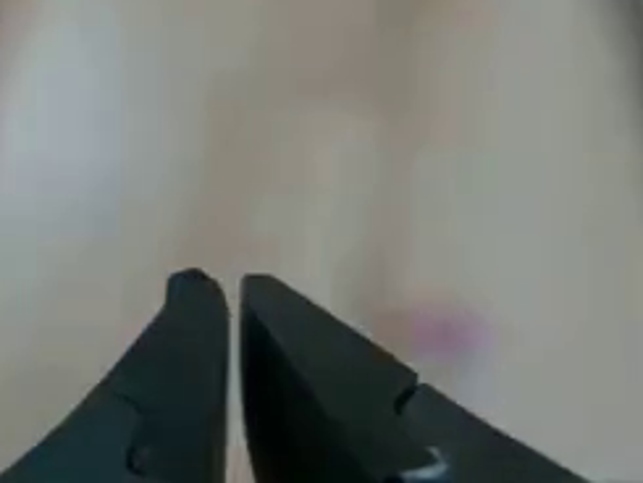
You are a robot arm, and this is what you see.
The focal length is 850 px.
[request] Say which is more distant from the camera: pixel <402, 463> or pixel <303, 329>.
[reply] pixel <303, 329>
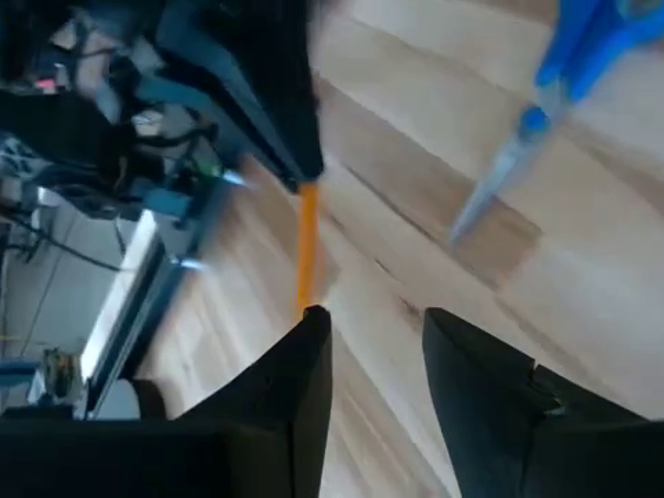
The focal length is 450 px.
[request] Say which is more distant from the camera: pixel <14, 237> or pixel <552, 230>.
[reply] pixel <14, 237>
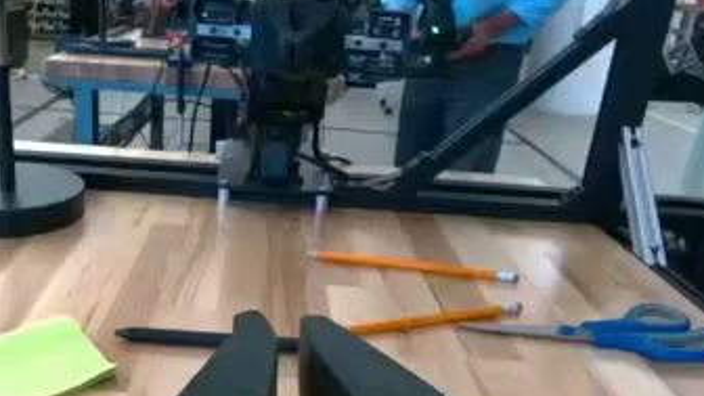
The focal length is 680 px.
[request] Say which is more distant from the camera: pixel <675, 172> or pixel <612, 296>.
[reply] pixel <675, 172>
